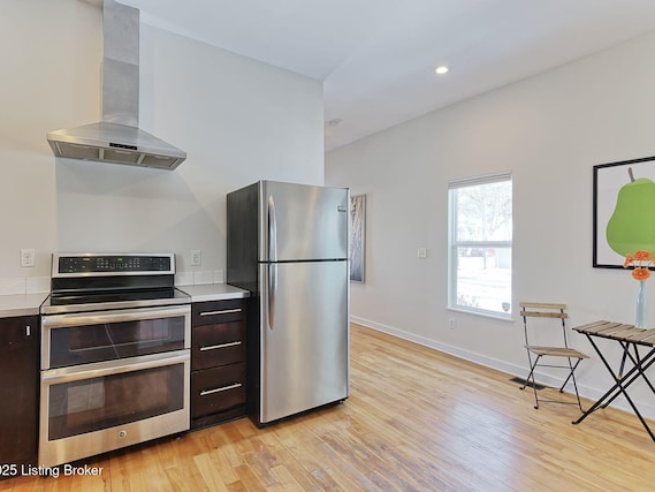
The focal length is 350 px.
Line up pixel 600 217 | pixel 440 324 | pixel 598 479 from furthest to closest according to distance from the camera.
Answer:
1. pixel 440 324
2. pixel 600 217
3. pixel 598 479

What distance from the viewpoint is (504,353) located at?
3.66 metres

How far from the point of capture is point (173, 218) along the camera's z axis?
2.93m

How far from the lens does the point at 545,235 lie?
3326 mm

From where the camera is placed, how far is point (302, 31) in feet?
9.19

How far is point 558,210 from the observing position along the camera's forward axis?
3220mm

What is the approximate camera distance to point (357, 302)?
5.86m

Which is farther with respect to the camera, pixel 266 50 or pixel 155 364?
pixel 266 50

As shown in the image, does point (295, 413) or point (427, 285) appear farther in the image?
point (427, 285)

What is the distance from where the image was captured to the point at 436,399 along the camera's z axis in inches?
118

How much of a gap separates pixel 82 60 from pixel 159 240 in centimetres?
137

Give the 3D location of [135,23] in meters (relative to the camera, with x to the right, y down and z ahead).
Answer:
(-1.40, -1.62, 2.66)

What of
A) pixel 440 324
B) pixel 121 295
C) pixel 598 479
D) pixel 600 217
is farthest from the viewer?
pixel 440 324

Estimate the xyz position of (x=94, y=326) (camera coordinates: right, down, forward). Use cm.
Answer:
(-136, 47, 214)

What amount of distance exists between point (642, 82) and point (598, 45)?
1.55 ft

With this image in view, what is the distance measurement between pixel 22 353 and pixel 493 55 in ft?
13.2

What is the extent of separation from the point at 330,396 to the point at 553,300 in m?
2.25

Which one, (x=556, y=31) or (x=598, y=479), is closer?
(x=598, y=479)

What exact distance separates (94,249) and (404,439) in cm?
255

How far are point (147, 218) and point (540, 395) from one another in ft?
11.9

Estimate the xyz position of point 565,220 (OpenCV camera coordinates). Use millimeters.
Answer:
(2194, -232, 3168)

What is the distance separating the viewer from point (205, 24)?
2778 mm

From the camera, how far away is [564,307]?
3111 millimetres
